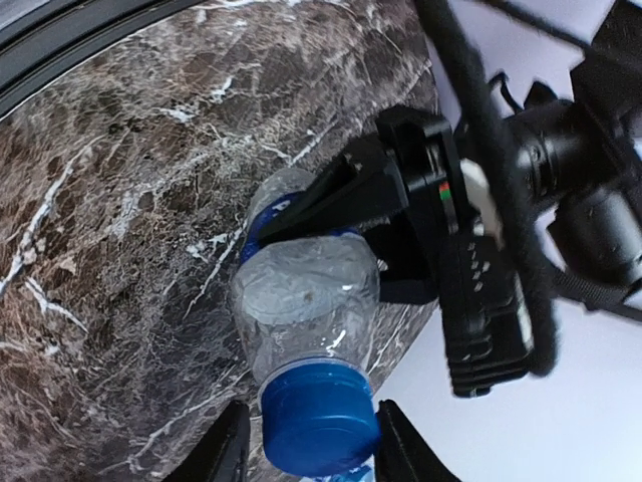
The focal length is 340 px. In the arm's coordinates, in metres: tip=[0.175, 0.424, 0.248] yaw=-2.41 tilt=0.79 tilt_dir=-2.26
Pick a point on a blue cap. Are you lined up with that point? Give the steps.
Blue cap: pixel (322, 432)
Where the gripper would land, going straight down: (113, 238)
Offset right in the picture ≈ -0.011 m (measured in the arm's xy plane; from this camera angle, the point appears right of the landing spot)
Offset up in the picture ≈ 0.015 m (measured in the arm's xy plane; from this camera angle, the point appears below the landing spot)
Picture right, in the arm's axes = (cos(yaw), sin(yaw)) = (cos(-2.41), sin(-2.41)) = (-0.744, -0.668)
Picture up, in the arm's axes = (-sin(yaw), cos(yaw)) = (0.668, -0.744)
Move = offset right * picture right + offset up * picture up = -0.011 * (-0.744, -0.668) + 0.015 * (0.668, -0.744) = (0.018, -0.004) m
New position = tip + move = (0.175, 0.424) + (0.018, -0.004) = (0.193, 0.420) m
Distance to move = sqrt(0.018^2 + (-0.004)^2) = 0.018 m
Lined up (within 0.02 m)? 0.018 < 0.02, so yes
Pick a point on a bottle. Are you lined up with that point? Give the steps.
Bottle: pixel (306, 291)
Where the gripper would land, going straight down: (113, 238)
Offset right in the picture ≈ 0.023 m
Offset up in the picture ≈ 0.025 m (measured in the arm's xy plane; from this camera angle, the point appears below the landing spot)
Picture right, in the arm's axes = (cos(yaw), sin(yaw)) = (cos(-2.41), sin(-2.41)) = (-0.744, -0.668)
Picture up, in the arm's axes = (-sin(yaw), cos(yaw)) = (0.668, -0.744)
Move = offset right * picture right + offset up * picture up = 0.023 * (-0.744, -0.668) + 0.025 * (0.668, -0.744) = (0.000, -0.034) m
New position = tip + move = (0.175, 0.424) + (0.000, -0.034) = (0.175, 0.390) m
Distance to move = sqrt(0.000^2 + (-0.034)^2) = 0.034 m
Lined up (within 0.02 m)? 0.034 >= 0.02, so no
